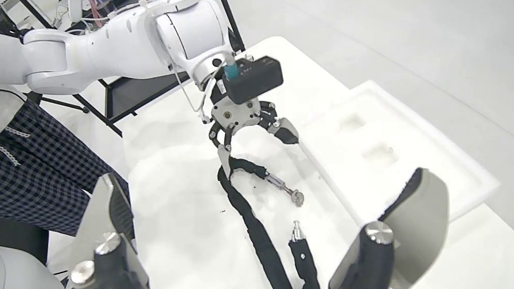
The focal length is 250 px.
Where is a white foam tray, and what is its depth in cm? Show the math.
Location: (366, 146)
Opposite edges: (341, 201), (437, 130)
Apparent size = sqrt((437 - 341)^2 + (201 - 130)^2) = 119 px
Physical size: about 21.2 cm
Depth = focal length * physical size / apparent size = 250 * 21.2 / 119 = 44.5 cm
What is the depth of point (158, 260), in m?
0.500
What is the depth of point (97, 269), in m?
0.074
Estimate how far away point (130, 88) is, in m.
1.236
